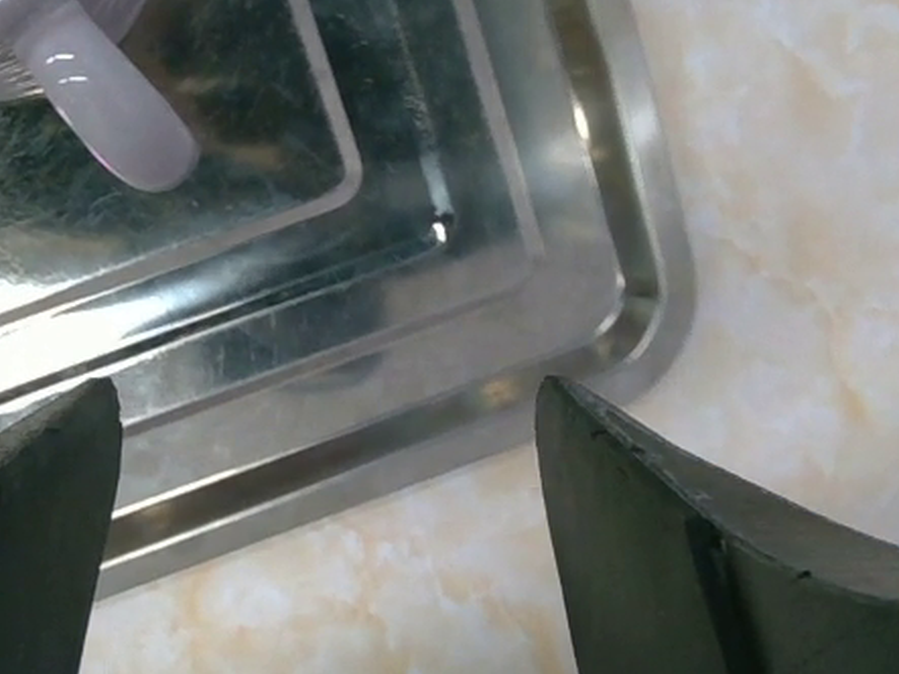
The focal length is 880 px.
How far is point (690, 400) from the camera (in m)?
0.283
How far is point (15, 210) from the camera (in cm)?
24.3
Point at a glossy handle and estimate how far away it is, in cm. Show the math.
Position in the image: (100, 92)
Edge pixels: (39, 21), (179, 184)
Size in the image = √((179 - 39)² + (184 - 21)²) = 215 px
Actual size ≈ 4.1 cm
Depth = focal length · actual size / size in the image = 880 · 4.1 / 215 = 16.8 cm
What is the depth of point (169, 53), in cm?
24.1
